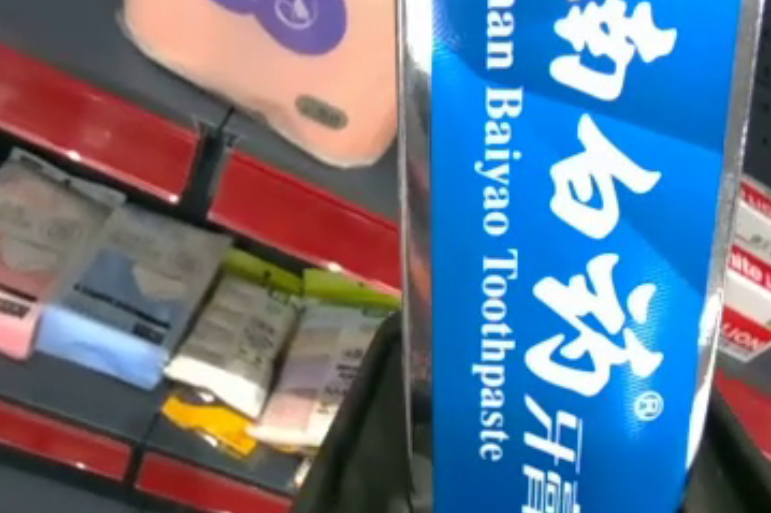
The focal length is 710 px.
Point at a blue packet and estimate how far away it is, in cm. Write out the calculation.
Location: (114, 320)
Opposite edges: (76, 264), (188, 323)
Size in the image = √((188 - 76)² + (323 - 264)²) = 127 px
Actual size ≈ 12.3 cm
Depth = focal length × actual size / size in the image = 710 × 12.3 / 127 = 68.8 cm
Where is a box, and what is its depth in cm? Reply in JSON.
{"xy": [763, 282], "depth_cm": 41.9}
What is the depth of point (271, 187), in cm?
37.1
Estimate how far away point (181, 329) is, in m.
0.722
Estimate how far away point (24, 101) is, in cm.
34.7
